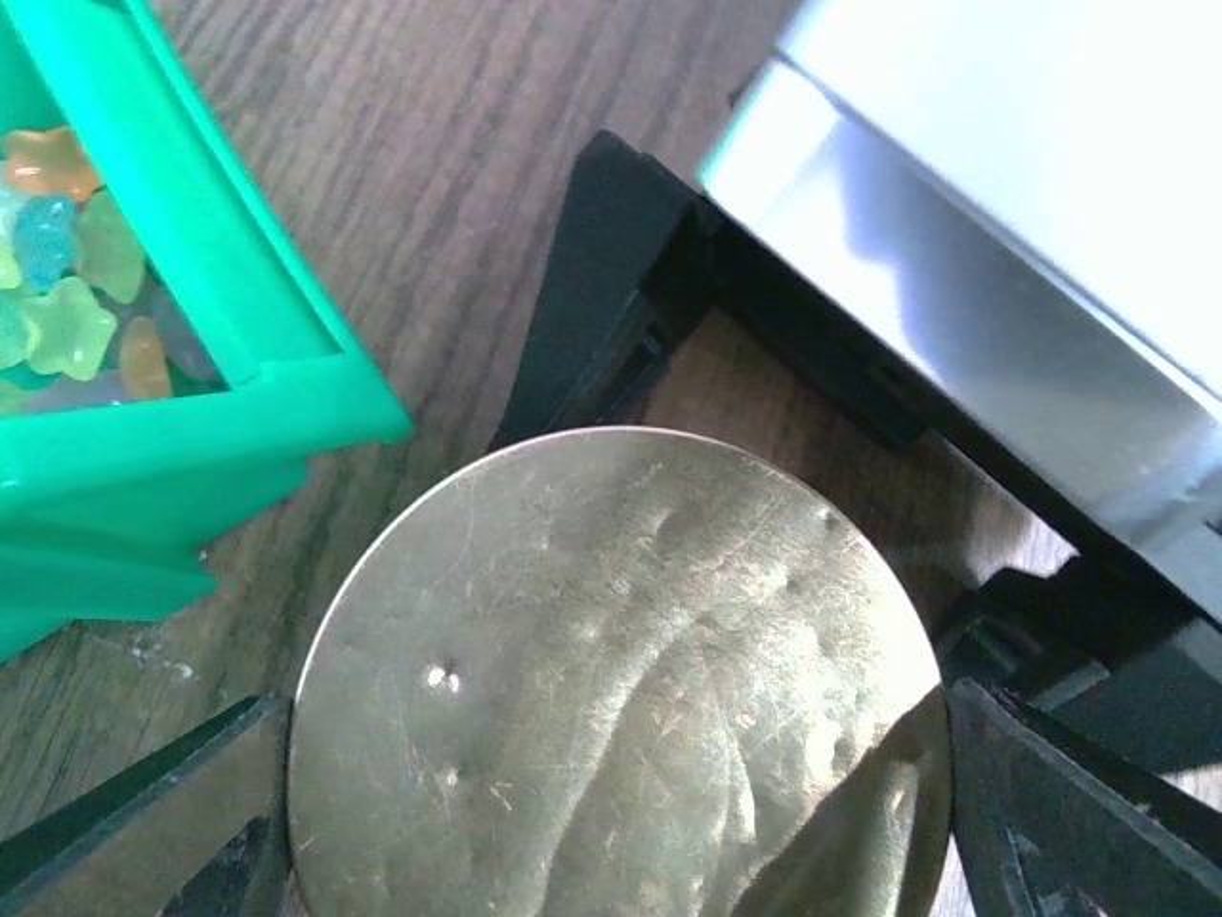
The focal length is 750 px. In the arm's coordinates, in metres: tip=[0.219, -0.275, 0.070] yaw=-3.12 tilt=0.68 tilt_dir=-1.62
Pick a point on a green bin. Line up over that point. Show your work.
Green bin: at (90, 562)
Where the gripper would land: (623, 737)
Offset right in the image: about -0.078 m
Offset up in the image: about 0.025 m
Image right, in the arm's axes = (cos(yaw), sin(yaw)) = (cos(-3.12), sin(-3.12)) = (-1.000, -0.022)
Image up, in the arm's axes = (-sin(yaw), cos(yaw)) = (0.022, -1.000)
Move = offset right * image right + offset up * image up = -0.078 * (-1.000, -0.022) + 0.025 * (0.022, -1.000) = (0.079, -0.023) m
New position = tip + move = (0.219, -0.275) + (0.079, -0.023) = (0.298, -0.298) m
Length of the move = sqrt(0.079^2 + (-0.023)^2) = 0.082 m
Already lined up (within 0.02 m)? 0.082 >= 0.02, so no
